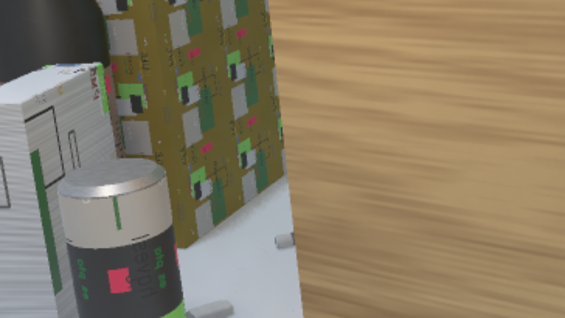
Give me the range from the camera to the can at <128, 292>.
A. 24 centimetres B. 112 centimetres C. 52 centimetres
C
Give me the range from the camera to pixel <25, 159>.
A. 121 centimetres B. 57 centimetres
B
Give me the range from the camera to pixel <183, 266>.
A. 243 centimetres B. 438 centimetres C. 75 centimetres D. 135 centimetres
C
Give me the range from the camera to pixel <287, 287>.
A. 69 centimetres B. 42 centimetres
A
